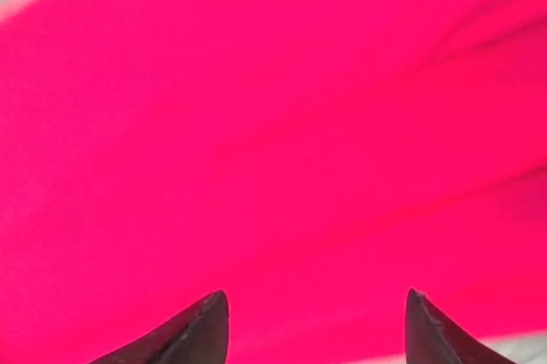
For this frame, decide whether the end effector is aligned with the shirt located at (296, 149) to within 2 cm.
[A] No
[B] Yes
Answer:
A
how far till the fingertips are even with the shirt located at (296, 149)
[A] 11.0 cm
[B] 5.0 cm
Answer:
A
